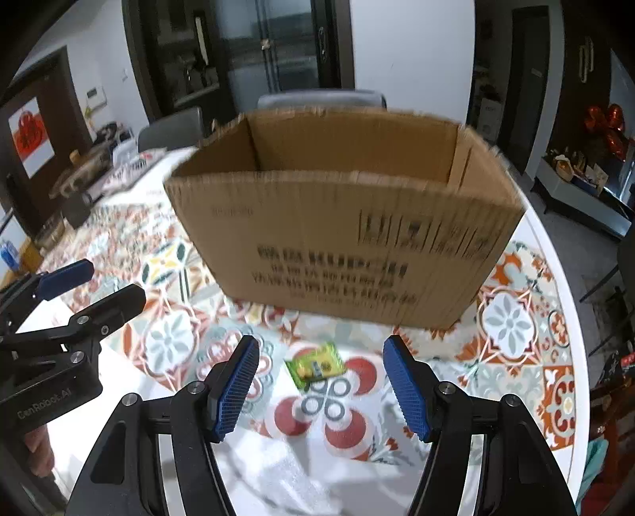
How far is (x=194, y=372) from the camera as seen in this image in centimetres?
20.8

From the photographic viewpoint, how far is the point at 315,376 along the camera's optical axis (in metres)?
0.192

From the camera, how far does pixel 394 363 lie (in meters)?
0.104

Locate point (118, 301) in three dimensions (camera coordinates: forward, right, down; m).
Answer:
(0.099, -0.112, 0.015)

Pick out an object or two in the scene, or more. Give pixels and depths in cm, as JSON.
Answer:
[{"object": "small green snack packet", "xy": [316, 365], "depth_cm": 19.6}]

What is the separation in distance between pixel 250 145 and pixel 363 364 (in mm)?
259

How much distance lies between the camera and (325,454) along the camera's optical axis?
0.519 ft

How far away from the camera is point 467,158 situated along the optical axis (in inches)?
6.92

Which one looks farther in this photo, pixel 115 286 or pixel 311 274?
pixel 115 286

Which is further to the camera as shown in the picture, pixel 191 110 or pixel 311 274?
pixel 191 110

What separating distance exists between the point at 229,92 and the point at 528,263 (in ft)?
5.670

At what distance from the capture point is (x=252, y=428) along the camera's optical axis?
17.4 cm

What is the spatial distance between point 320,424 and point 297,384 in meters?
0.040

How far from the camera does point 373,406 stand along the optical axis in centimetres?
18.1

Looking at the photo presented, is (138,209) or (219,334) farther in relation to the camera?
(138,209)

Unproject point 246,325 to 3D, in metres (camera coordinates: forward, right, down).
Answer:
(0.239, -0.077, 0.053)

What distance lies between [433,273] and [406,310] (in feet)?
0.178

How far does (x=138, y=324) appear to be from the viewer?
24.5 centimetres
